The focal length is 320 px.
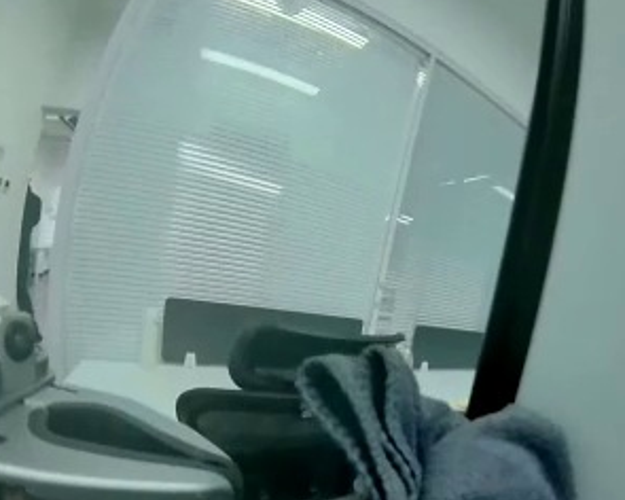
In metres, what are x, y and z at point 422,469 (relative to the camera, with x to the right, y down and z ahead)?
(0.027, 0.059, 0.070)

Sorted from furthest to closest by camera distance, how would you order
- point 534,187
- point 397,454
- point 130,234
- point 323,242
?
point 323,242, point 130,234, point 534,187, point 397,454

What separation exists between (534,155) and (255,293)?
1275 mm

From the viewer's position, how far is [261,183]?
132.7 cm

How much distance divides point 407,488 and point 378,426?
0.019 m

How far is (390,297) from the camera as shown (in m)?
1.496

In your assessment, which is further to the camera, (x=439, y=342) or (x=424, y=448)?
(x=439, y=342)

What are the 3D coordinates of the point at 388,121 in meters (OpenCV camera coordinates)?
(0.322, -0.604, 1.483)

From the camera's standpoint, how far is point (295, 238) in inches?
53.87

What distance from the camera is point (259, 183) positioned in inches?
52.14

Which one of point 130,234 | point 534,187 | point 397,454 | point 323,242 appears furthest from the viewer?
point 323,242

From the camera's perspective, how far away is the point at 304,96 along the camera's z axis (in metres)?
1.371

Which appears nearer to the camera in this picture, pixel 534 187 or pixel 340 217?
pixel 534 187

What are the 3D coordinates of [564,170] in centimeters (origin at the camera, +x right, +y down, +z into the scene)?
(8.6, -3.4, 9.3)

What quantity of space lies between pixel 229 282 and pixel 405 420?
49.70 inches

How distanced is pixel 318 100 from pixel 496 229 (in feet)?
3.919

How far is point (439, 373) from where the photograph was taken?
1.531 m

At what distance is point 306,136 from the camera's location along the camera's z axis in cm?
137.6

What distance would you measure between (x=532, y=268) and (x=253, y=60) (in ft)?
4.809

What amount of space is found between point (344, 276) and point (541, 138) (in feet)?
4.419

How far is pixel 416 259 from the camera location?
5.046 feet

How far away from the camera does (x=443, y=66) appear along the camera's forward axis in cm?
157.1

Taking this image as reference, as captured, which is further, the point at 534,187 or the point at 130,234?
the point at 130,234
